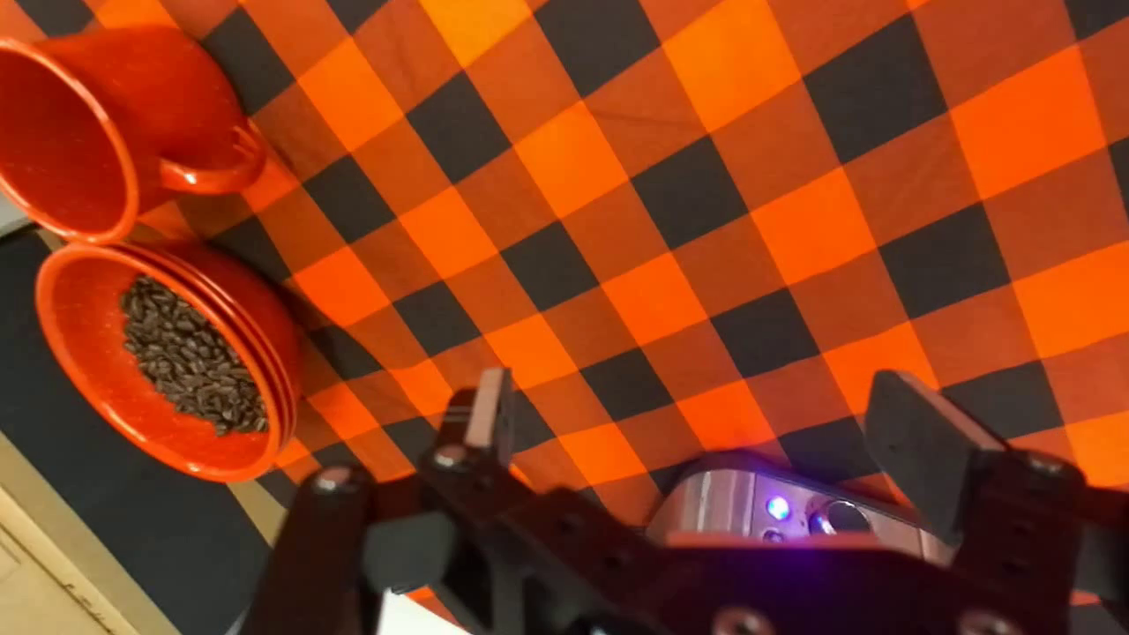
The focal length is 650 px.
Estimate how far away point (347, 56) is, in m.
0.300
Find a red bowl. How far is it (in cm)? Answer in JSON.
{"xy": [65, 325], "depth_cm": 38.8}
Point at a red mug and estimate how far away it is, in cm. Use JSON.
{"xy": [176, 105], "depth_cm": 29.8}
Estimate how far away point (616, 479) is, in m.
0.397
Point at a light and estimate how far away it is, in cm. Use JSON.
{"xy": [777, 507], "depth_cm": 31.6}
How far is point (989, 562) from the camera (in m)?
0.085
